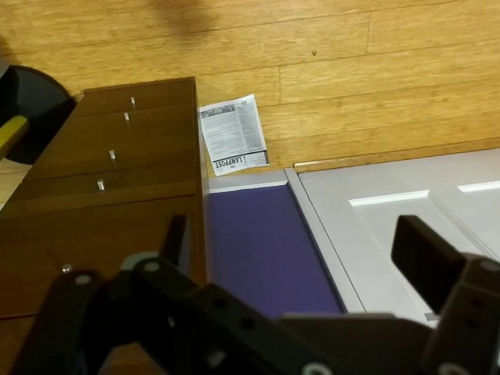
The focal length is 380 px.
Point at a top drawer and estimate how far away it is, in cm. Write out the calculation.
Location: (146, 95)
Edges: (78, 103), (194, 90)
Span in the image = sqrt((194 - 78)^2 + (103 - 90)^2) = 117 px
Real span: about 35.5 cm
Distance from the camera = focal length * real span / span in the image = 380 * 35.5 / 117 = 115.3 cm
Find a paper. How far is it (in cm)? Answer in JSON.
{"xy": [229, 121], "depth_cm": 137.5}
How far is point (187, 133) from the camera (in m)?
0.891
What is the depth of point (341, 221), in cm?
122.5
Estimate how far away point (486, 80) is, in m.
1.379
